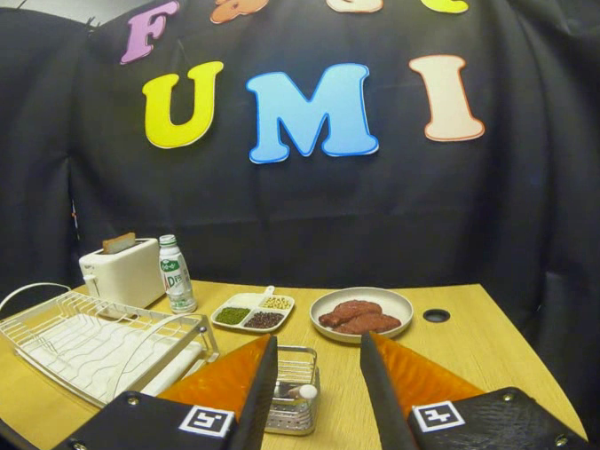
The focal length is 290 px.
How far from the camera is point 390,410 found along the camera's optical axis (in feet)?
0.241

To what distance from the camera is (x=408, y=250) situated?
74.0 cm

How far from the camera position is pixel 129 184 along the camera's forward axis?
87.6 centimetres

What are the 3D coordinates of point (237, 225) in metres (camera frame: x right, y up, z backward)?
(-0.182, -0.003, -0.833)

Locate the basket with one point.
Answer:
(293, 405)

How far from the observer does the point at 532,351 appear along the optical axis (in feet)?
1.011

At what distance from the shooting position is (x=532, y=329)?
63.1 cm

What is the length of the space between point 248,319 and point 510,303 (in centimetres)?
74.4

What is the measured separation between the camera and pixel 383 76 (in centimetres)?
68.4

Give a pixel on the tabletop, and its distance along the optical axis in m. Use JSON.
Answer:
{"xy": [500, 355], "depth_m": 0.331}

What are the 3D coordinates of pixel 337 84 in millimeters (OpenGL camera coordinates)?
(98, 446, -715)

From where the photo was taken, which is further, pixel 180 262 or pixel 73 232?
pixel 73 232

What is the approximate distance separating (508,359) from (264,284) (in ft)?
2.222

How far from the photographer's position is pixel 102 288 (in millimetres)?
508

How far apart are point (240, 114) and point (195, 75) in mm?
257

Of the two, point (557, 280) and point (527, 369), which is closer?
point (527, 369)

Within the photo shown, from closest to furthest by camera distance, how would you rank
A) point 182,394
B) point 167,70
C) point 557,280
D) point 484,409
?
1. point 484,409
2. point 182,394
3. point 557,280
4. point 167,70

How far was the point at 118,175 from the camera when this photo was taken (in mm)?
879

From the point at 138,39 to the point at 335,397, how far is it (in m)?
1.415
